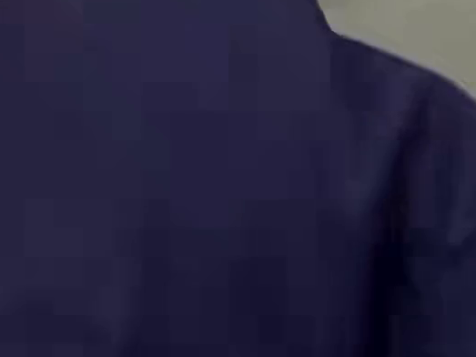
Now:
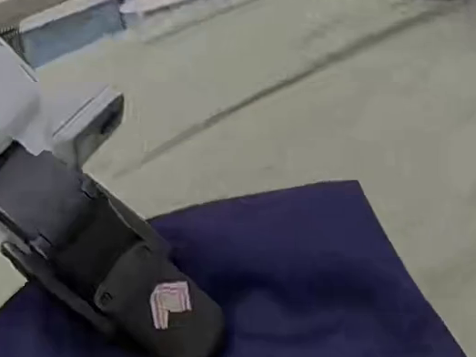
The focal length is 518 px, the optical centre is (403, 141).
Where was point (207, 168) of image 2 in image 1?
out of view
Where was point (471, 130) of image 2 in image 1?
out of view
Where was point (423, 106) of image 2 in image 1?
out of view
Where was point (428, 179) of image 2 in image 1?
out of view
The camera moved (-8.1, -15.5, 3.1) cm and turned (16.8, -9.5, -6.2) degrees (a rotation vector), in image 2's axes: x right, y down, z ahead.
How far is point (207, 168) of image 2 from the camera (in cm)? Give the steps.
In image 1: out of view, so can't triangulate
Estimated depth ≈ 49.0 cm
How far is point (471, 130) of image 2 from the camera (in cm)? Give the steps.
In image 1: out of view, so can't triangulate
Estimated depth ≈ 49.1 cm
